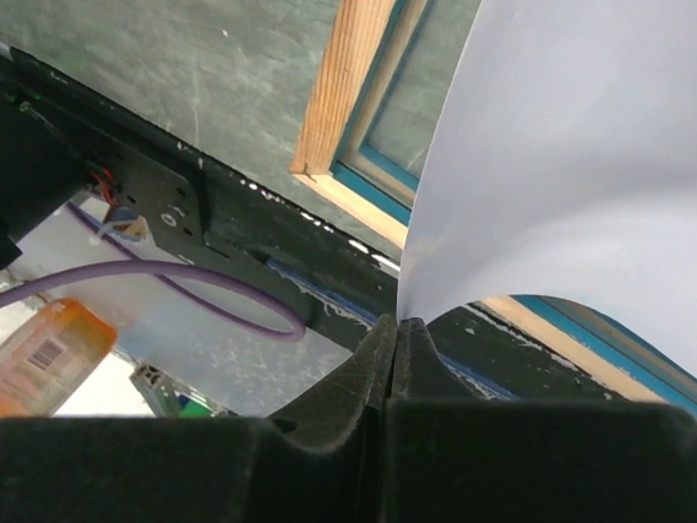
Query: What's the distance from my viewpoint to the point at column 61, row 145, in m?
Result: The point at column 61, row 145 appears at a camera distance of 0.308 m.
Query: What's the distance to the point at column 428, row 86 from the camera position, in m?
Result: The point at column 428, row 86 has a depth from the camera of 0.178 m.
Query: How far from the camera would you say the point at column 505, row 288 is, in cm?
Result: In camera coordinates, the point at column 505, row 288 has a depth of 20.2 cm.
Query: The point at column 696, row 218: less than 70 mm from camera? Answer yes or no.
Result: No.
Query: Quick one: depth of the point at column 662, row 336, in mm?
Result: From the viewpoint of this photo, the point at column 662, row 336 is 199 mm away.
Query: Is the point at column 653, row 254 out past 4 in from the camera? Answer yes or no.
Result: Yes.
